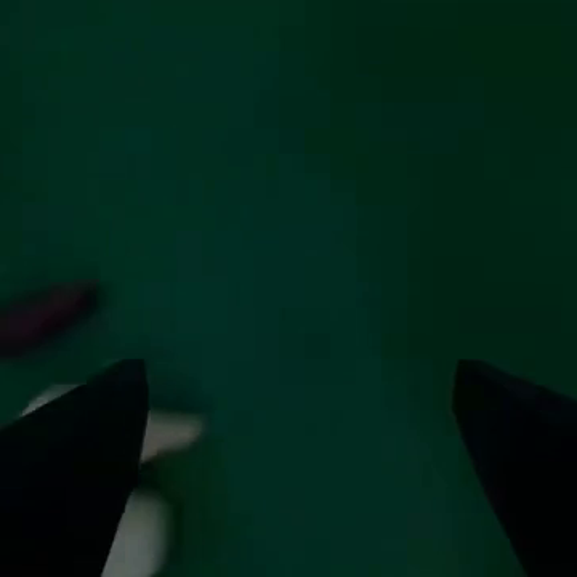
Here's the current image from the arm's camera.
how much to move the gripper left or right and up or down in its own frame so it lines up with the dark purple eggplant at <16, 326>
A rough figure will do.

left 0.11 m, down 0.03 m

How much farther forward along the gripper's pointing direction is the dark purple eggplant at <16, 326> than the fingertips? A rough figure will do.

0.10 m

